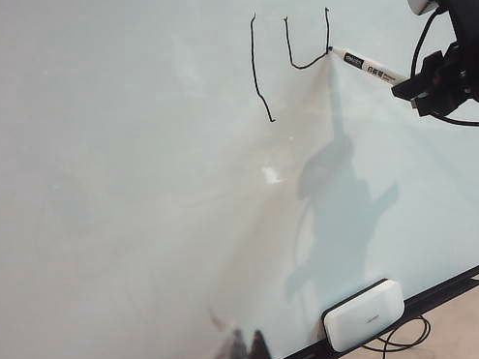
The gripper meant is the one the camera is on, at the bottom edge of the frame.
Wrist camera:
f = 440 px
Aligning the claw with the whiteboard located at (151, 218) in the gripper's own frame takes 15.0 cm to the left and 21.1 cm down.
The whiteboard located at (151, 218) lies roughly 43.2 cm from the fingertips.
